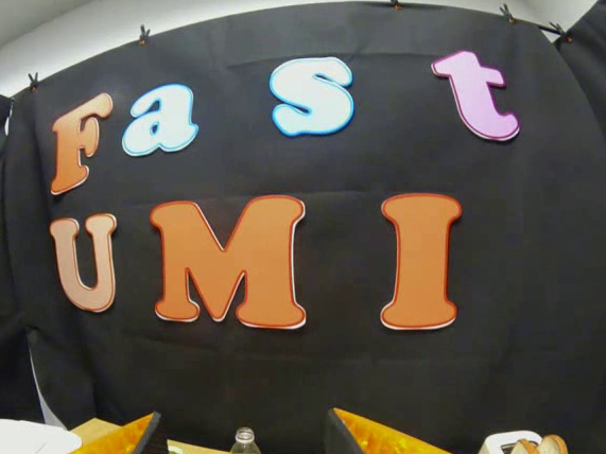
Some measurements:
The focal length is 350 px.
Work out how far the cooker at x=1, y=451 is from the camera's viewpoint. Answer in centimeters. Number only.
27.1
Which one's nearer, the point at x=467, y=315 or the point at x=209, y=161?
point at x=467, y=315
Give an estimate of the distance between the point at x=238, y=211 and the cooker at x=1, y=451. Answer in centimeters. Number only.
72.2
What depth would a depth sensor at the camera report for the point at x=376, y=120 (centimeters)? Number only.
69.7
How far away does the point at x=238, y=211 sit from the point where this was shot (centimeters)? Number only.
71.4
